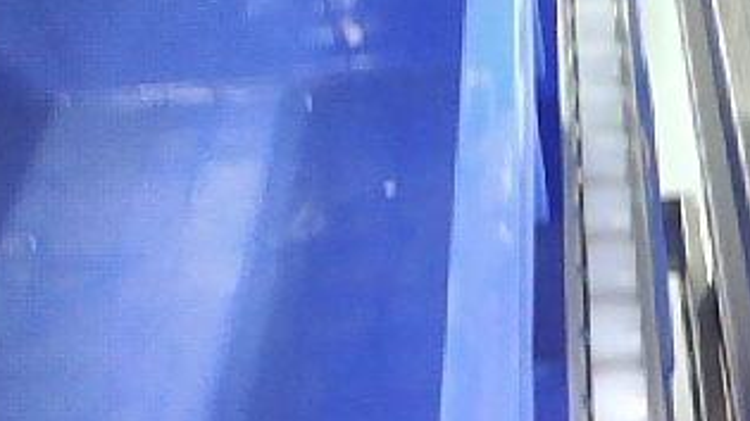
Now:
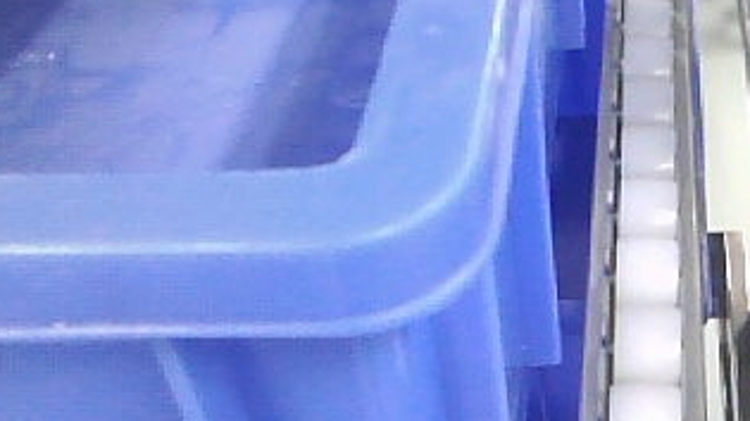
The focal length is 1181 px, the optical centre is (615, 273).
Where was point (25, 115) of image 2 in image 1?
[18, 321]
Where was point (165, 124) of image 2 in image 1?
[157, 328]
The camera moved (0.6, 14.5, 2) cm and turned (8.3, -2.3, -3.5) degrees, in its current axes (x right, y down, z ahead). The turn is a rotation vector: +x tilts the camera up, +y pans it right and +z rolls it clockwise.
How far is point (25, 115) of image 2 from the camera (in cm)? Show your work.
In image 1: (18, 321)
Lens distortion: small
Without the rotation = (18, 321) rotated by (-8.3, 2.3, 3.5) degrees = (61, 457)
Disparity in y = 457 - 115 = 342 px
Pixels from centre = 457 - 273 = 184 px
Depth = (focal length * move down - pixels from centre * move ahead) / disparity = (1181 * 14.5 - 184 * 2) / 342 = (17124.5 - 368) / 342 = 16756.5 / 342 = 49.0 cm
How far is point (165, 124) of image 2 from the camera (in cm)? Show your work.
In image 1: (157, 328)
Lens distortion: small
Without the rotation = (157, 328) rotated by (-8.3, 2.3, 3.5) degrees = (196, 473)
Disparity in y = 473 - 124 = 349 px
Pixels from centre = 473 - 273 = 200 px
Depth = (focal length * move down - pixels from centre * move ahead) / disparity = (1181 * 14.5 - 200 * 2) / 349 = (17124.5 - 400) / 349 = 16724.5 / 349 = 47.9 cm
